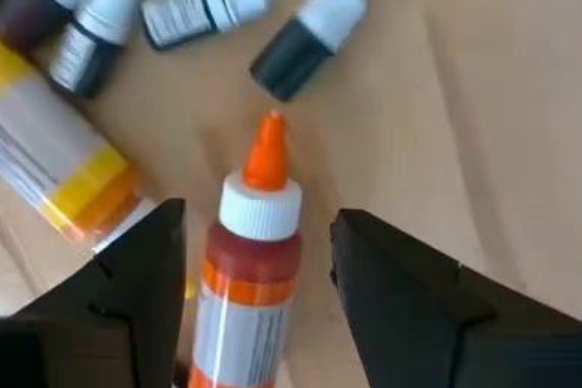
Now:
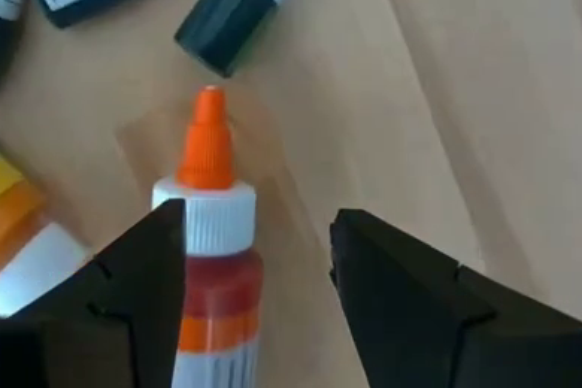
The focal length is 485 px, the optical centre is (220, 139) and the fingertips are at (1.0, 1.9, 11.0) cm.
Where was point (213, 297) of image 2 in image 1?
[264, 272]
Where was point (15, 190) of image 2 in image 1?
[121, 176]
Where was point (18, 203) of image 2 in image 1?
[123, 186]
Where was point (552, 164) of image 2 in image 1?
[552, 187]
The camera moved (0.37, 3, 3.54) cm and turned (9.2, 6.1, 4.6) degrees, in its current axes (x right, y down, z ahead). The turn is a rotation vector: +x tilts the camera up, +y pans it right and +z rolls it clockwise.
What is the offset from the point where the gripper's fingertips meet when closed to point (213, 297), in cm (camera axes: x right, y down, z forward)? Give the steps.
In image 1: (264, 272)
Lens distortion: small
Without the rotation = (264, 272) rotated by (-9.2, -6.1, -4.6) degrees = (228, 357)
Disparity in y = 357 - 297 = 60 px
Pixels from centre = 357 - 139 = 218 px
Depth = (focal length · move down - pixels from centre · move ahead) / disparity = (485 · 3 - 218 · 3.54) / 60 = (1455 - 771.72) / 60 = 683.28 / 60 = 11.4 cm
Right of the camera = (x - centre x) · depth / focal length = (213 - 220) · 11.4 / 485 = -0.2 cm
Down from the camera = (y - centre y) · depth / focal length = (297 - 139) · 11.4 / 485 = 3.7 cm
From the fingertips = (right, down, depth) - fingertips = (-0.2, 3.7, 11.4) - (1.0, 1.9, 11.0) = (-1.2, 1.8, 0.4) cm
Between the fingers? no
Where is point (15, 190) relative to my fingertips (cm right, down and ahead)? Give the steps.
In image 1: (121, 176)
Lens distortion: small
Without the rotation = (121, 176) rotated by (-9.2, -6.1, -4.6) degrees = (69, 269)
Disparity in y = 269 - 190 = 79 px
Pixels from centre = 269 - 139 = 130 px
Depth = (focal length · move down - pixels from centre · move ahead) / disparity = (485 · 3 - 130 · 3.54) / 79 = (1455 - 460.2) / 79 = 994.8 / 79 = 12.6 cm
Right of the camera = (x - centre x) · depth / focal length = (15 - 220) · 12.6 / 485 = -5.3 cm
Down from the camera = (y - centre y) · depth / focal length = (190 - 139) · 12.6 / 485 = 1.3 cm
From the fingertips = (right, down, depth) - fingertips = (-5.3, 1.3, 12.6) - (1.0, 1.9, 11.0) = (-6.3, -0.6, 1.6) cm
Between the fingers? no
